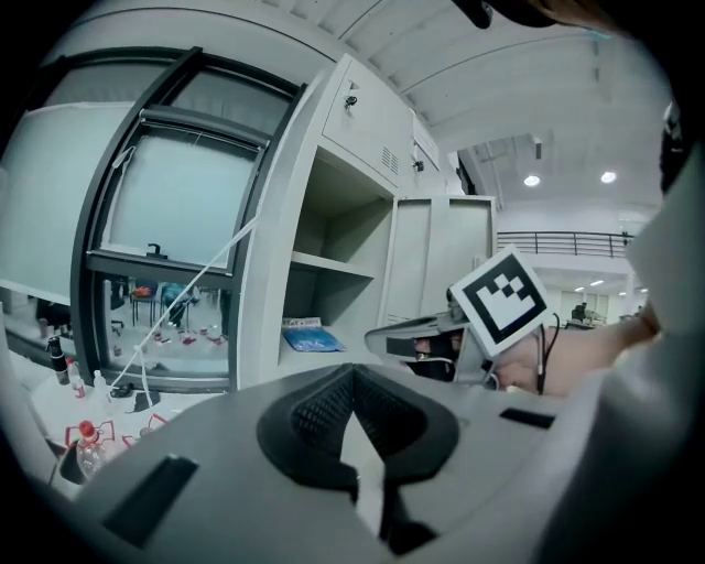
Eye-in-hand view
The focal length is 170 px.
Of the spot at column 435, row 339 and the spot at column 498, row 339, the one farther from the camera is the spot at column 435, row 339.
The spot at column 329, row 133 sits twenty-eight centimetres from the camera.
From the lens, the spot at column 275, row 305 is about twenty-five centimetres away.
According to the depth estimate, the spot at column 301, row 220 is sixty-seven centimetres from the camera.
